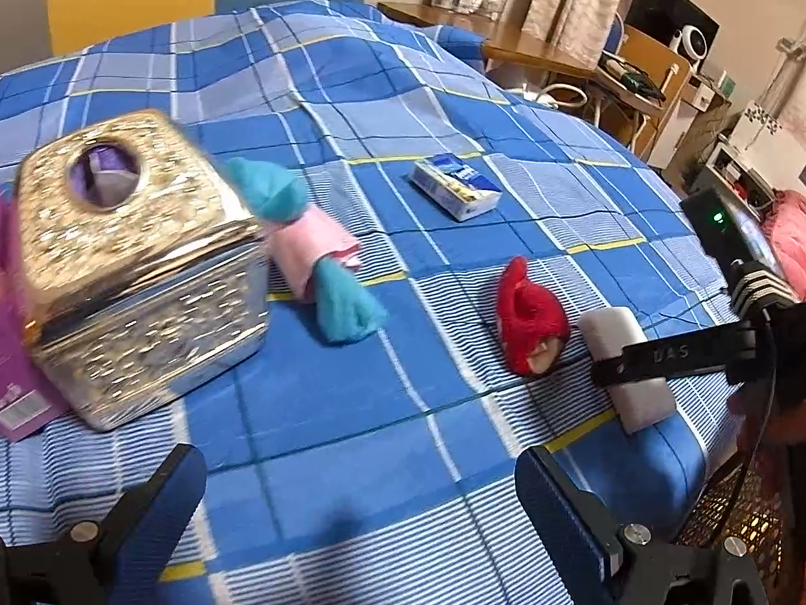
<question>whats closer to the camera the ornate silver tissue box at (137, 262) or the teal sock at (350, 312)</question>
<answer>the ornate silver tissue box</answer>
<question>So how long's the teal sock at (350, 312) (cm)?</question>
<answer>approximately 4.8 centimeters</answer>
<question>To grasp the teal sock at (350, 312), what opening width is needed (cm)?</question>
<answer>approximately 3.3 centimeters</answer>
